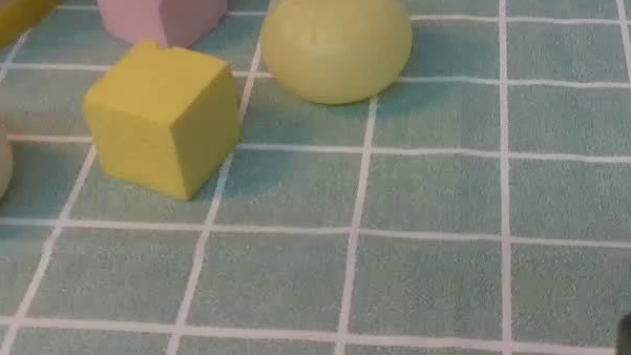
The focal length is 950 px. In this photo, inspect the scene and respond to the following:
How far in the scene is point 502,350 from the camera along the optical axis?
270 millimetres

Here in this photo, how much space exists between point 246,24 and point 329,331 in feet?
0.511

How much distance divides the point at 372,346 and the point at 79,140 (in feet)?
0.453

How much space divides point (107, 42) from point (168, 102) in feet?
0.315

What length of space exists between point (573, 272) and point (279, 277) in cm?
9.0

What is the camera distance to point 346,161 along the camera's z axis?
1.079 ft

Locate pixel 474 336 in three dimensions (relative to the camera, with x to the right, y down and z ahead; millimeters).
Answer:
(46, 46, 274)

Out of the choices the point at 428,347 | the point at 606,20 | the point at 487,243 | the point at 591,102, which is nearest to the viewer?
the point at 428,347

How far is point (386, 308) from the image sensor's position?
0.931ft

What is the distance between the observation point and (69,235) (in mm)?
315

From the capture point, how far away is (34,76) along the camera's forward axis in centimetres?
37.5

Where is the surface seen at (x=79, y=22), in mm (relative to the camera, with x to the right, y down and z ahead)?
(-97, -64, 398)

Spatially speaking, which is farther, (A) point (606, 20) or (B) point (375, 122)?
(A) point (606, 20)

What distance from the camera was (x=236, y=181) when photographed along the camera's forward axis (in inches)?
12.82

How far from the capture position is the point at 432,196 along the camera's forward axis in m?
0.313

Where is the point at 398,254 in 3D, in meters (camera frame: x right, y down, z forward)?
(0.026, 0.024, 0.298)

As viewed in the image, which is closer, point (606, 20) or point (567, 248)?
point (567, 248)

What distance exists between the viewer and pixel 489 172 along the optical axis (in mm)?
319

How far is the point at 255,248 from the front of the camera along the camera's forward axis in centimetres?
30.4

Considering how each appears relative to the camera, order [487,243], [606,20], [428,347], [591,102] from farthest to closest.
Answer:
1. [606,20]
2. [591,102]
3. [487,243]
4. [428,347]

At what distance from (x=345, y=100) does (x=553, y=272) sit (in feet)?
0.328

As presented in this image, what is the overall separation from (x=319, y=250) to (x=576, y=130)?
103mm

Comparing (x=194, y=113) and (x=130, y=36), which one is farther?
(x=130, y=36)
